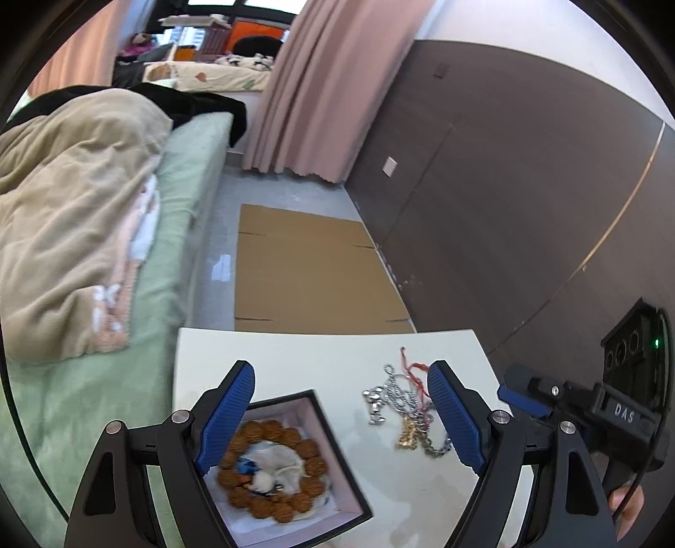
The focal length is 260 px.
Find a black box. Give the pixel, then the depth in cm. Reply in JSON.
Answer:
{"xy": [338, 455], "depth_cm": 16.8}

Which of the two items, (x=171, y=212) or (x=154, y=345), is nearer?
(x=154, y=345)

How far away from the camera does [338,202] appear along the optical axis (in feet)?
5.024

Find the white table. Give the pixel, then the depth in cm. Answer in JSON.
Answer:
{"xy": [295, 354], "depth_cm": 27.2}

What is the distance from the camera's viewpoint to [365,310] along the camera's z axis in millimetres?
996

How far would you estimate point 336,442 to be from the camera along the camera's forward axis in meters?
0.174

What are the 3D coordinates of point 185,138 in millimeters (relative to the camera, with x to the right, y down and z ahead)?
(-445, -448, 553)

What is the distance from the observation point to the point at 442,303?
2.975 ft

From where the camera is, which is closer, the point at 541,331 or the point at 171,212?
the point at 171,212

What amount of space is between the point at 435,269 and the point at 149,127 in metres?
1.004

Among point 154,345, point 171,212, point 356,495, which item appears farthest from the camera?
point 171,212

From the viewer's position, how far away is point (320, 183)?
1644 mm

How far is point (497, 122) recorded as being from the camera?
0.637 meters

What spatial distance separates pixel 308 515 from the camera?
0.484 ft

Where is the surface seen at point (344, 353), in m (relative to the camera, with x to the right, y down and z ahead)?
(0.005, 0.070, 0.295)

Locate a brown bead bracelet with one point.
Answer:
(270, 470)

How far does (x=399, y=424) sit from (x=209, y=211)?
0.750 metres

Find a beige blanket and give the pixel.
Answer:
(72, 219)

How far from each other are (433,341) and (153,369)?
359 millimetres

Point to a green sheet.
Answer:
[85, 401]

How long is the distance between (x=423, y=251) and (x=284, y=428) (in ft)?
3.118

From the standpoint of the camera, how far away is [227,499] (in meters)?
0.133

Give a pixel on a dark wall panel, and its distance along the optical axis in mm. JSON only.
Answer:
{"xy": [527, 190], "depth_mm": 582}
